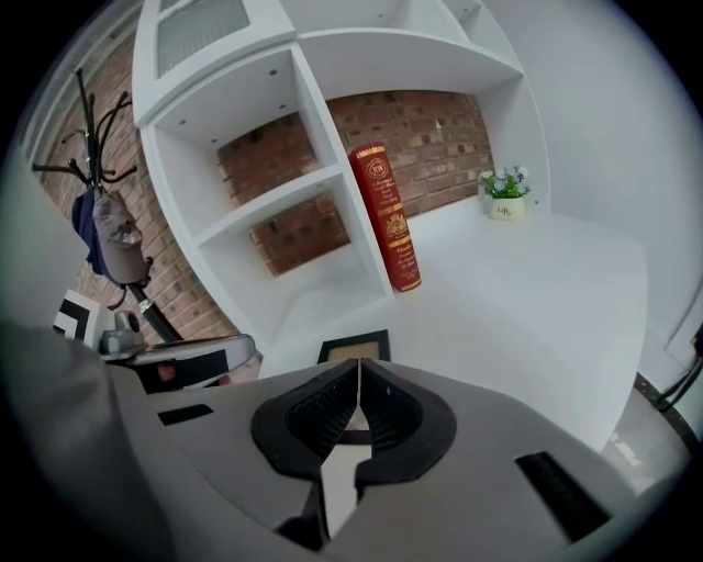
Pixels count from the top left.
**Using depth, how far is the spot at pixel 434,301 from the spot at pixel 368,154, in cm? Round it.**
26

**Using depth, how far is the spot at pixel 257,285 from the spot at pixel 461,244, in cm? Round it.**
53

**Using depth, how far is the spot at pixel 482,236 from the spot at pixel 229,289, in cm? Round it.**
62

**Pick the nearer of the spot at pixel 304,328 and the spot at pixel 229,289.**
spot at pixel 229,289

